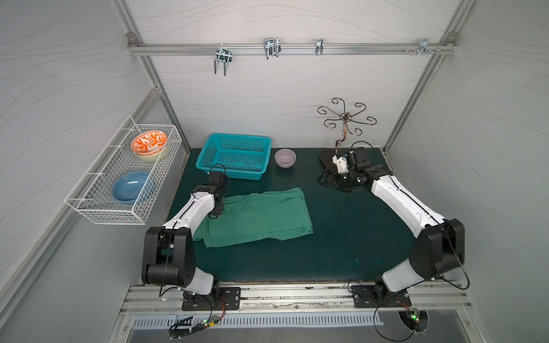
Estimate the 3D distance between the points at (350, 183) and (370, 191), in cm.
10.5
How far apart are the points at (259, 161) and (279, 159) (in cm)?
11.9
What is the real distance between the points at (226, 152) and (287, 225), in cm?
57.5
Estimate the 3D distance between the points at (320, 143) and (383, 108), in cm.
37.2
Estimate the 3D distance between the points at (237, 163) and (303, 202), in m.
0.43
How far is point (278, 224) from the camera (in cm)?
90.0
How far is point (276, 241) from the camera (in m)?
0.88
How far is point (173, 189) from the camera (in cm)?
110.8
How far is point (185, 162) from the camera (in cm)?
120.8
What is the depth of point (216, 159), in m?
1.17
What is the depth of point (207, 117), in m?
1.08
